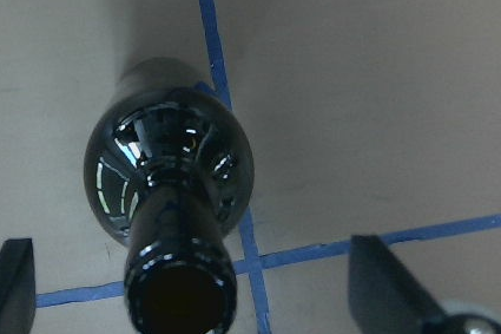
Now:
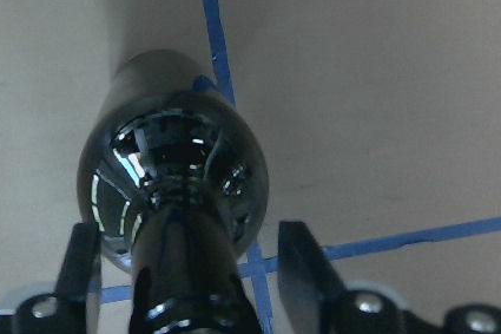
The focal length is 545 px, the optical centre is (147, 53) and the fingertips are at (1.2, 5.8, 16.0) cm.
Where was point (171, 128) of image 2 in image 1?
[167, 119]
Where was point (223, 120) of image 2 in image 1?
[214, 114]
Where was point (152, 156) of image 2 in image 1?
[149, 143]
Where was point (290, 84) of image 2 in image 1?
[283, 90]
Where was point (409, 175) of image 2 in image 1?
[398, 176]
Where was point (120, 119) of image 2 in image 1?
[122, 112]
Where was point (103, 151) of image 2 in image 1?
[106, 141]
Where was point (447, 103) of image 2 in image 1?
[433, 109]
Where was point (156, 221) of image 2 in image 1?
[152, 199]
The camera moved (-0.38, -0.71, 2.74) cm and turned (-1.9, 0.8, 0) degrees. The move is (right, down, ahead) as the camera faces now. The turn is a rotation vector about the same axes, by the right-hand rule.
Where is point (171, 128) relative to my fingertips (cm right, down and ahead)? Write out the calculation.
Match in image 1: (167, 119)
Lens distortion: small
With the camera's turn undone = (167, 119) rotated by (1.9, -0.8, 0) degrees = (159, 101)
Shift in y = 101 - 128 = -27 px
Pixels from centre = 101 - 53 = 48 px
Depth = (focal length * move down - pixels from centre * move ahead) / shift = (545 * (-0.71) - 48 * 2.74) / (-27) = (-386.95 - 131.52) / (-27) = -518.47 / (-27) = 19.2 cm
Right of the camera = (x - centre x) * depth / focal length = (171 - 147) * 19.2 / 545 = 0.8 cm
Down from the camera = (y - centre y) * depth / focal length = (128 - 53) * 19.2 / 545 = 2.6 cm
From the fingertips = (right, down, depth) - fingertips = (0.8, 2.6, 19.2) - (1.2, 5.8, 16.0) = (-0.4, -3.2, 3.2) cm
Between the fingers? no
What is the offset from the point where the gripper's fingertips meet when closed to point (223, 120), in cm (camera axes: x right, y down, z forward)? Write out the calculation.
Match in image 1: (214, 114)
Lens distortion: small
With the camera's turn undone = (214, 114) rotated by (1.9, -0.8, 0) degrees = (206, 96)
Shift in y = 96 - 120 = -24 px
Pixels from centre = 96 - 53 = 43 px
Depth = (focal length * move down - pixels from centre * move ahead) / shift = (545 * (-0.71) - 43 * 2.74) / (-24) = (-386.95 - 117.82) / (-24) = -504.77 / (-24) = 21.0 cm
Right of the camera = (x - centre x) * depth / focal length = (223 - 147) * 21.0 / 545 = 2.9 cm
Down from the camera = (y - centre y) * depth / focal length = (120 - 53) * 21.0 / 545 = 2.6 cm
From the fingertips = (right, down, depth) - fingertips = (2.9, 2.6, 21.0) - (1.2, 5.8, 16.0) = (1.7, -3.2, 5.0) cm
Between the fingers? no
